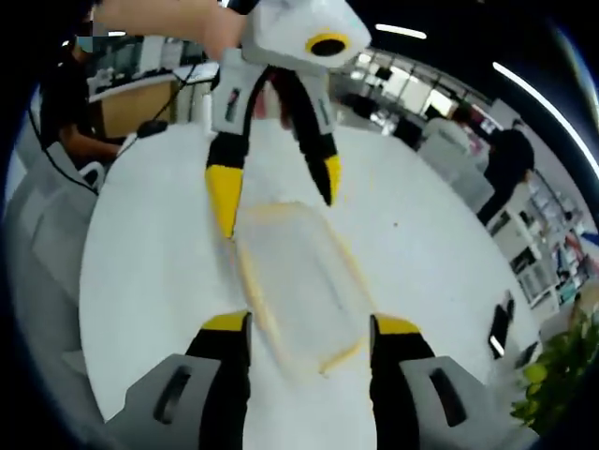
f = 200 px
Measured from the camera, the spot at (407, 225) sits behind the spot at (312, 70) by 28.2 centimeters.
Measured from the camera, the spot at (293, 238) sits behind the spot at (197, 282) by 8.6 centimeters.
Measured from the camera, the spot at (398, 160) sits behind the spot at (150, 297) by 49.8 centimeters.
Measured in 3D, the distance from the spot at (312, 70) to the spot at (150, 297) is 29.1 centimeters.
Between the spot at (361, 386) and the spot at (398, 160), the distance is 71.9 centimeters.
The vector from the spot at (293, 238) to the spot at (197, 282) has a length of 15.0 centimeters.
